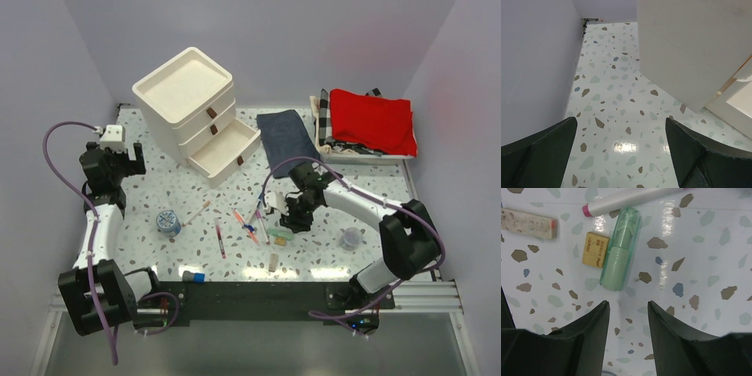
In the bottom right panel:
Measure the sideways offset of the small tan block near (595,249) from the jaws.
Maybe 3.3 cm to the left.
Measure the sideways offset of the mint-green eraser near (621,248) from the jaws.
Maybe 0.7 cm to the left.
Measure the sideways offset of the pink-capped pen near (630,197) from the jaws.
Maybe 0.2 cm to the right.
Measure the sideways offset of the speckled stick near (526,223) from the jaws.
Maybe 9.8 cm to the left.
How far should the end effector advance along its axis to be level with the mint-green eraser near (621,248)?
4.3 cm in the pointing direction.
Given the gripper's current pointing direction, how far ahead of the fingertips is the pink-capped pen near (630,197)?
Roughly 6.3 cm ahead of the tips.
